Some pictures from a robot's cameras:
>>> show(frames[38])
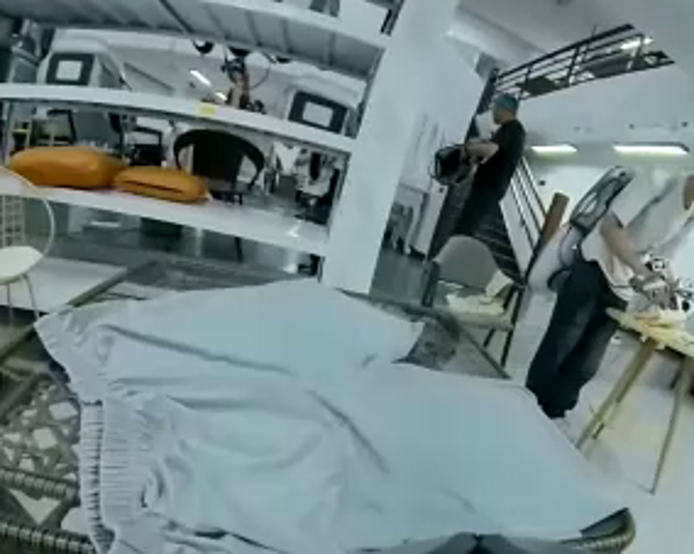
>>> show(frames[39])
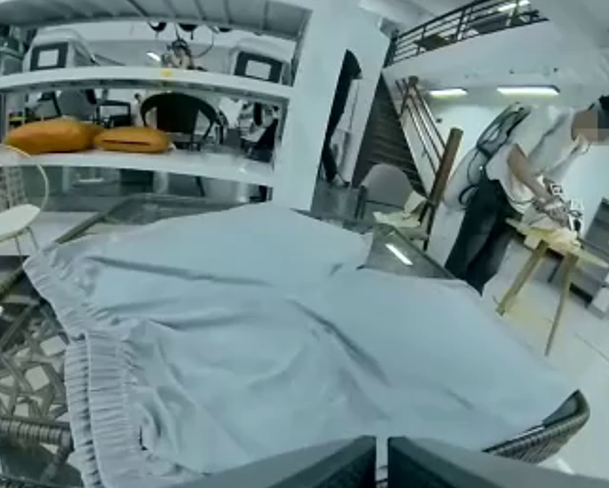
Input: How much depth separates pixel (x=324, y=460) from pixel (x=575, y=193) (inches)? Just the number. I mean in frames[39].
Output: 106.0
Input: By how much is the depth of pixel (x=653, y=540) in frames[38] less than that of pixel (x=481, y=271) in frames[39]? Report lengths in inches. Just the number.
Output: 25.9
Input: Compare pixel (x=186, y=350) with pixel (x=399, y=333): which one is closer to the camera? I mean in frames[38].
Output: pixel (x=186, y=350)
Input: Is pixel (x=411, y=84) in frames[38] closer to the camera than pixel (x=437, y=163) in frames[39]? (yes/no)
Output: yes
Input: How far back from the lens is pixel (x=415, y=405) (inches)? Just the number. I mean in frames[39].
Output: 6.9
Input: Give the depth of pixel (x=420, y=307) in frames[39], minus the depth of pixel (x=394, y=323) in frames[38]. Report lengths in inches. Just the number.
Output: -12.7
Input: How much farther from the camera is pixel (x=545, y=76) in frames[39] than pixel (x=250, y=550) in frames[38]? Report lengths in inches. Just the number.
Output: 116.5
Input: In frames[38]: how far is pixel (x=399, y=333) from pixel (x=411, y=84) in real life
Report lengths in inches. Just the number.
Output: 64.8
